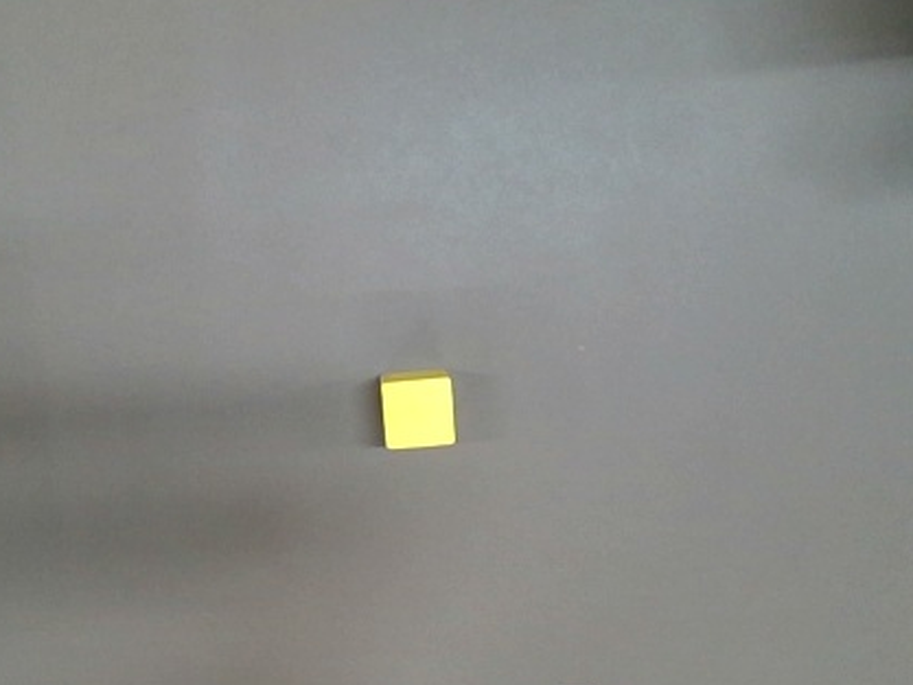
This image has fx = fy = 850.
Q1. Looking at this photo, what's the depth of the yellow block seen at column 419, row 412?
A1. 603 mm

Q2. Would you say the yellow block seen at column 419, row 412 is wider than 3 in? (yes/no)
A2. no

